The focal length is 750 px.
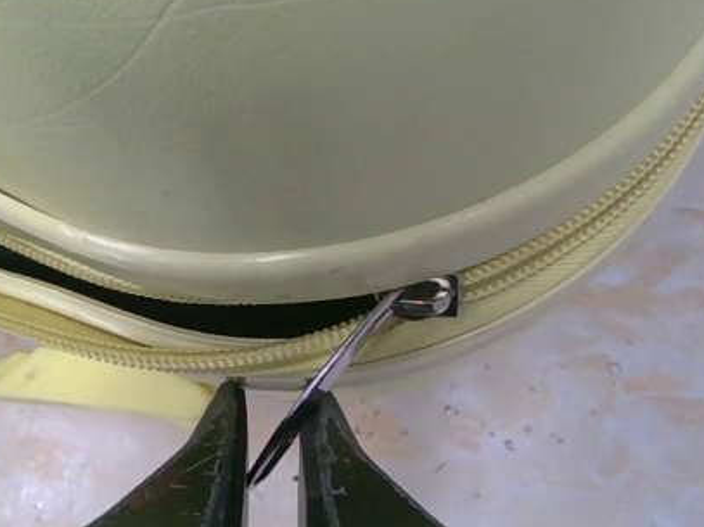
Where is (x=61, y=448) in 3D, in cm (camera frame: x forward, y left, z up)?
(25.1, 10.2, -6.5)

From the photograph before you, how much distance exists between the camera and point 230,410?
0.123 m

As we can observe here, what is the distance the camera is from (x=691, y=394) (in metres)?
0.230

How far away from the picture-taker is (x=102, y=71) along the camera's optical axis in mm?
102

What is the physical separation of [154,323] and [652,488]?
0.159 m

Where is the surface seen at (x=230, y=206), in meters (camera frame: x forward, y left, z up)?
(0.122, 0.020, 0.009)

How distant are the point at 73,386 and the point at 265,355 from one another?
7.2 cm

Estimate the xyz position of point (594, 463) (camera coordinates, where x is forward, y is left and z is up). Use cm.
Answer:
(22.8, -7.3, -6.1)

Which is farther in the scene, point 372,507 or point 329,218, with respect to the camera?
point 329,218

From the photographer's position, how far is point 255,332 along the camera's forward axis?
0.151m

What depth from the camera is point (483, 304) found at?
15.3cm

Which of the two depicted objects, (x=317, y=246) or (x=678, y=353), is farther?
(x=678, y=353)

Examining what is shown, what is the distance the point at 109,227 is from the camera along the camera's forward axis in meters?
0.125

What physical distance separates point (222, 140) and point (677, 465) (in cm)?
17.9

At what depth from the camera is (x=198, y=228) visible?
12.5cm

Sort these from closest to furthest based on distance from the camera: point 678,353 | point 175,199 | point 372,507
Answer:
point 372,507, point 175,199, point 678,353

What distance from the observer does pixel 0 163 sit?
11.7 cm

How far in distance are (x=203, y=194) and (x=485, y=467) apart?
15.0cm

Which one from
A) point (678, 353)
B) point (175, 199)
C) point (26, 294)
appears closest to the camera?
point (175, 199)

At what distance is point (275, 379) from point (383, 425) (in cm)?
9.3

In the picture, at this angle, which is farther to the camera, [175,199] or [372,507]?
[175,199]

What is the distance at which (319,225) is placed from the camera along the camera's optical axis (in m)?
0.126
